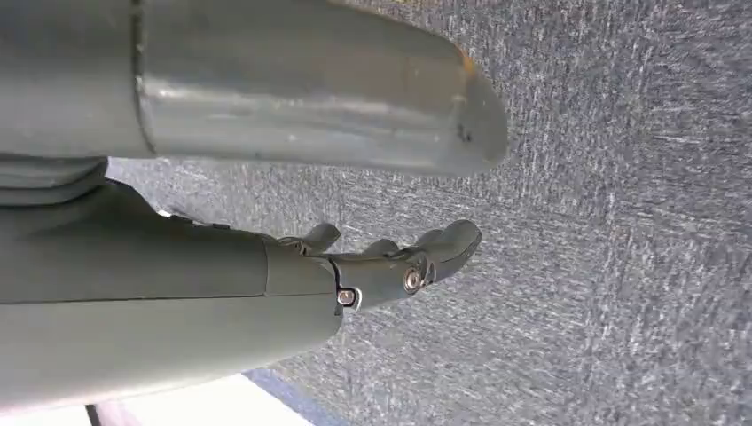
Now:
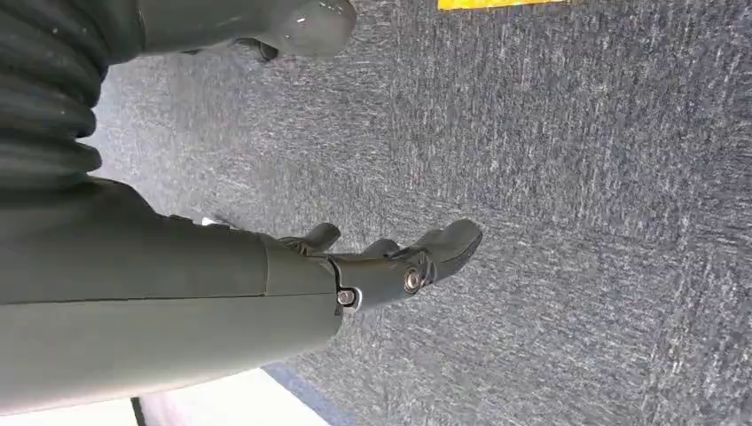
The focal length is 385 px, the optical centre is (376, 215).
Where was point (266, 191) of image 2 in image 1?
[225, 181]
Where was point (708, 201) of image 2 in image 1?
[630, 179]
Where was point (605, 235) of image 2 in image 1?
[545, 213]
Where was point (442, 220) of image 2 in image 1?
[398, 204]
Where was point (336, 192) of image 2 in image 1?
[295, 180]
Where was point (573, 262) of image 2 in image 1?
[517, 239]
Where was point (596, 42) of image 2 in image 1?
[533, 33]
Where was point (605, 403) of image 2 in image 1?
[548, 368]
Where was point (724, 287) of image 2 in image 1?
[644, 256]
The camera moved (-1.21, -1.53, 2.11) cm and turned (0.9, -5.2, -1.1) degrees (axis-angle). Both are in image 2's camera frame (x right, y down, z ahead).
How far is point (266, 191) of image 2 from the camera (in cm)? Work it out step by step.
Match in image 1: (225, 181)
Lens distortion: small
With the camera's turn undone = (225, 181) rotated by (-0.9, 5.2, 1.1) degrees = (265, 186)
Disparity in y = 186 - 191 = -5 px, too small to triangulate
Depth: about 99.5 cm
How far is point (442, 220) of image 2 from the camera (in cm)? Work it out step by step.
Match in image 1: (398, 204)
Lens distortion: small
With the camera's turn undone = (398, 204) rotated by (-0.9, 5.2, 1.1) degrees = (433, 211)
Disparity in x = 433 - 442 = -9 px, too small to triangulate
Depth: about 66.5 cm
